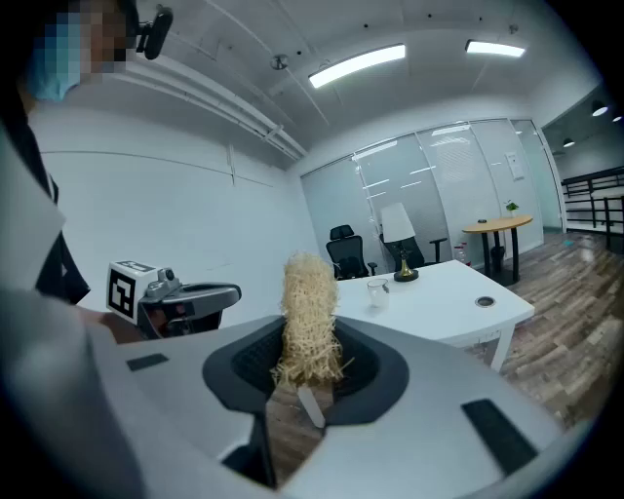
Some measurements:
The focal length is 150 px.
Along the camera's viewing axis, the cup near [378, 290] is 0.49 m out.
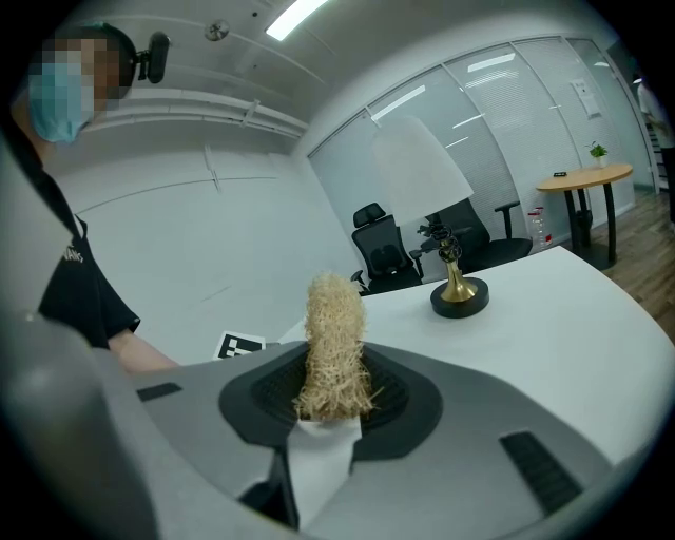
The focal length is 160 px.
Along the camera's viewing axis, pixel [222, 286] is 1.18 m out.
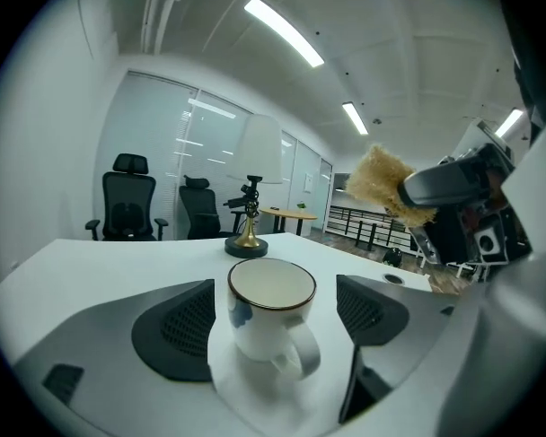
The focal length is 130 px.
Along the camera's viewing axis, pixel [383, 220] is 3.55 m out.
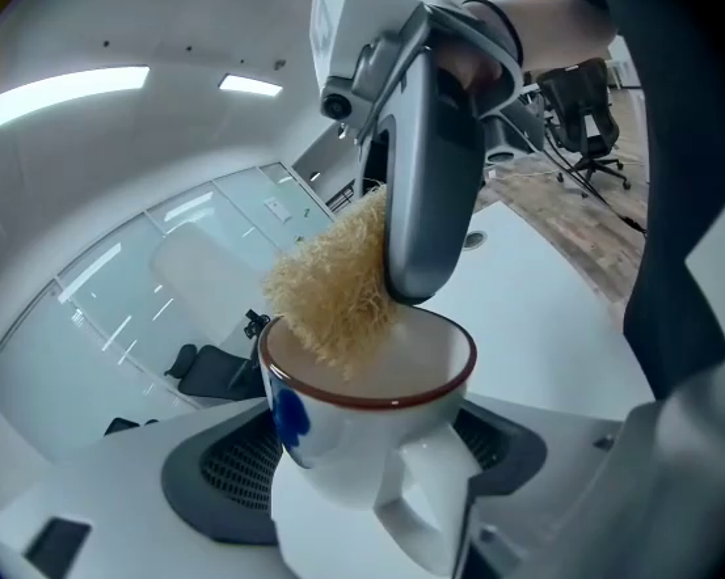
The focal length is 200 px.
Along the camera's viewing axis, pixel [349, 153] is 4.10 m out.
